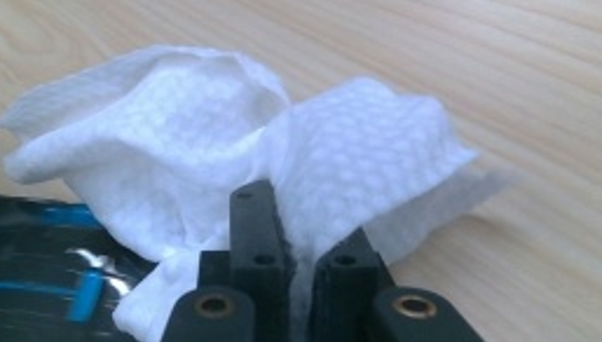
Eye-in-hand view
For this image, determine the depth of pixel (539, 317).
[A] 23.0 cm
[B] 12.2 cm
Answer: [B]
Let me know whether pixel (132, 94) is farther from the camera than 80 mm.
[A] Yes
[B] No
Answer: [A]
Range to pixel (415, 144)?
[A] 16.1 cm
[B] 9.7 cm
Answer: [B]
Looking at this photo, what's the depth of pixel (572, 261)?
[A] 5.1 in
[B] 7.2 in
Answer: [A]
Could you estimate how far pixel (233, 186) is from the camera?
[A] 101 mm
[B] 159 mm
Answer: [A]
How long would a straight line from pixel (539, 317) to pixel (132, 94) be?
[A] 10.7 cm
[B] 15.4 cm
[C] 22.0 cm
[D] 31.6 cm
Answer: [A]
